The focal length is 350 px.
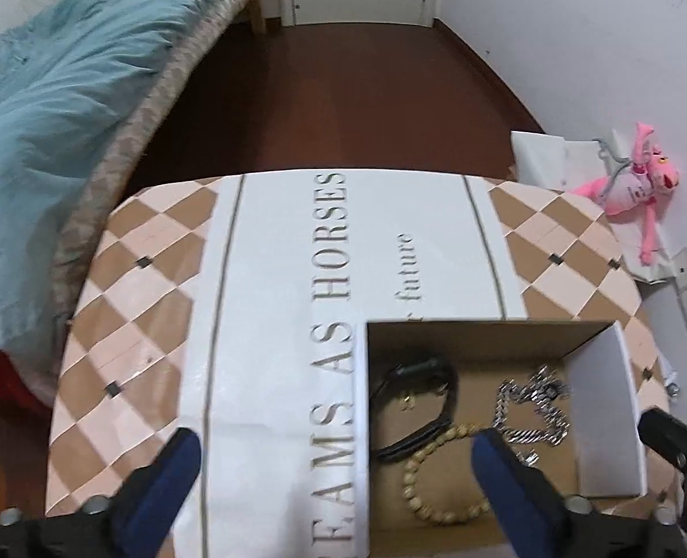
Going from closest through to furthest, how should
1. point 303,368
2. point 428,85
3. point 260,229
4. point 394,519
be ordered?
point 394,519
point 303,368
point 260,229
point 428,85

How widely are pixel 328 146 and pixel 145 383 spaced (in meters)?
0.979

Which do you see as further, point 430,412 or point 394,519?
point 430,412

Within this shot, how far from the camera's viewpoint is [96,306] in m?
0.261

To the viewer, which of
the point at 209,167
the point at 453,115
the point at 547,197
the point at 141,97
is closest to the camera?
the point at 547,197

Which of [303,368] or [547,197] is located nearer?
[303,368]

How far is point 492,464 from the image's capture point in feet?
0.292

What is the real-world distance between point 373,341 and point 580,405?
0.172 m

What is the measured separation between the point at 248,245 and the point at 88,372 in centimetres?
17.7

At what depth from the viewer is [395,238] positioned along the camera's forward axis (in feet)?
0.981

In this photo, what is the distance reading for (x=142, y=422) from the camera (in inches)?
8.32

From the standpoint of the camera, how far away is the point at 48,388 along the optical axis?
28.7 centimetres

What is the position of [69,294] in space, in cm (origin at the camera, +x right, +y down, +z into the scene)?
(-31.6, 0.5, 31.9)

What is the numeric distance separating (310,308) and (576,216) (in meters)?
0.308

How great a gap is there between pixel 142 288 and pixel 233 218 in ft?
0.337

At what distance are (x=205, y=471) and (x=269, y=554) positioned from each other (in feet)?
0.232

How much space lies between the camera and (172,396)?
22.3cm

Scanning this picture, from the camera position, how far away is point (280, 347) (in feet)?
0.806

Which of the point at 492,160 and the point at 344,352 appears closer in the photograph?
the point at 344,352

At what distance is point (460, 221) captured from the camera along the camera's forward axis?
1.024 ft

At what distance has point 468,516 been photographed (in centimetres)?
17.9

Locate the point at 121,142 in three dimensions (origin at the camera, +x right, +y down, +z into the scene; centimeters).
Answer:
(-31.8, -21.4, 41.6)

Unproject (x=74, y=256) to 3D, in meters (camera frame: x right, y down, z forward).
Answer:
(-0.319, -0.040, 0.332)
